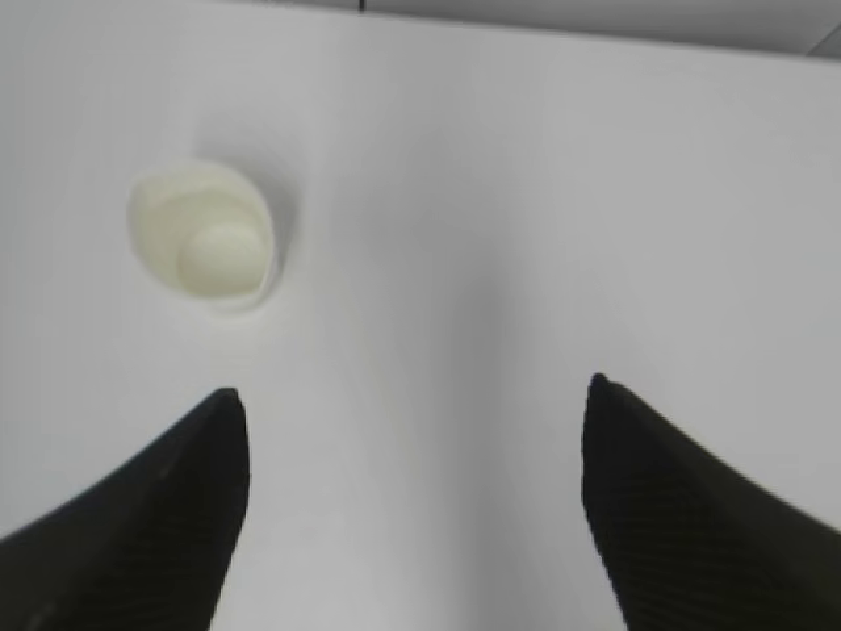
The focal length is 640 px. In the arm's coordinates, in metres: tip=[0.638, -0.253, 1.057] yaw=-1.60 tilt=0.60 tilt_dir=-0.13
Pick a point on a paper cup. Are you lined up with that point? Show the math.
Paper cup: pixel (200, 220)
Where the gripper would land if lowered straight down: (376, 411)
Error right in the image ≈ -0.107 m
Error up in the image ≈ 0.117 m
Image right, in the arm's axes = (cos(yaw), sin(yaw)) = (cos(-1.60), sin(-1.60)) = (-0.029, -1.000)
Image up, in the arm's axes = (-sin(yaw), cos(yaw)) = (1.000, -0.029)
Move = error right * image right + error up * image up = -0.107 * (-0.029, -1.000) + 0.117 * (1.000, -0.029) = (0.120, 0.104) m
Goal = tip + move = (0.638, -0.253) + (0.120, 0.104) = (0.758, -0.149) m
Length of the move = sqrt(0.120^2 + 0.104^2) = 0.159 m
Lined up (within 0.02 m)? 0.159 >= 0.02, so no
